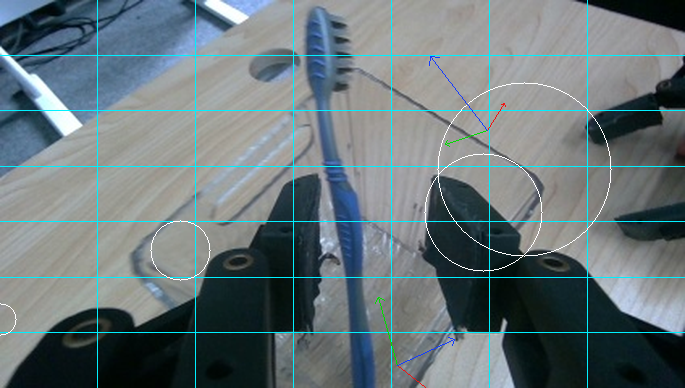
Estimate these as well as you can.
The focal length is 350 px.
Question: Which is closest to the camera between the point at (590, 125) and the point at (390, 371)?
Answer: The point at (390, 371) is the nearer one.

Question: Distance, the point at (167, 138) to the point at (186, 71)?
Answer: approx 87 mm

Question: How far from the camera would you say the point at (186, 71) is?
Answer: That's 340 mm.

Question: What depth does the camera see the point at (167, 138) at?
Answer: Around 292 mm.

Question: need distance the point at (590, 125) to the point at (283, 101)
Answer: About 237 mm.

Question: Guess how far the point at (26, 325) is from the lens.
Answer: It's 215 mm away.

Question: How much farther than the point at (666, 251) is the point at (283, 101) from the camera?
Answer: By about 96 mm.

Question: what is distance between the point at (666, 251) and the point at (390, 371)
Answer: Approximately 182 mm.

